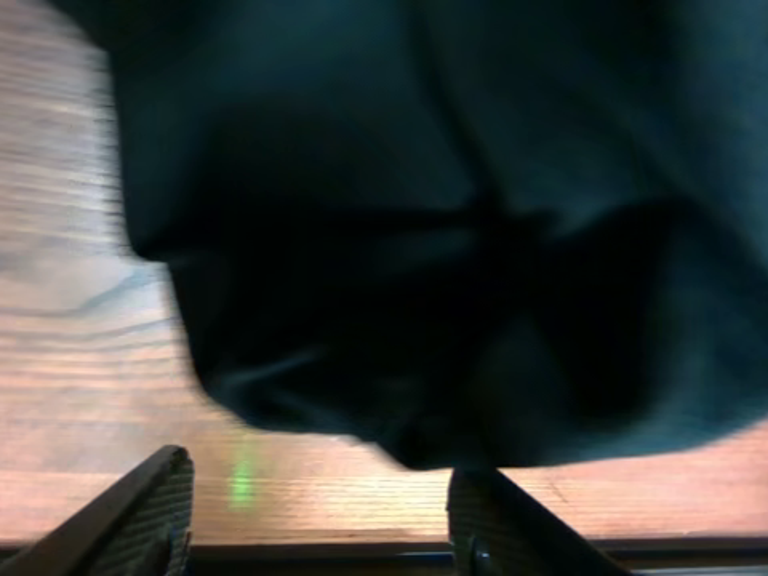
Tell me how much farther the gripper must advance to line up with the bunched black fabric at pixel (500,224). (in cm) Round it. Tell me briefly.
Answer: 5 centimeters ahead.
Quick one: is the bunched black fabric at pixel (500,224) leftward of the tool tip?
Answer: no
Report the bunched black fabric at pixel (500,224)'s offset above or below the gripper's aim line in the gripper's own frame. (in cm) Round it. Tell me briefly.
Answer: Just 3 centimeters up.
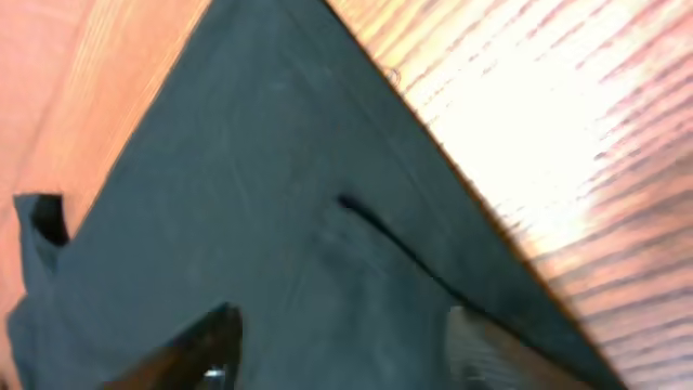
Tell me how much farther the gripper must advance to line up with the black cloth at pixel (271,217). (in cm) Round it. Tell me briefly.
Answer: 12 centimeters ahead.
Quick one: is the black cloth at pixel (271,217) leftward of the tool tip?
Answer: yes
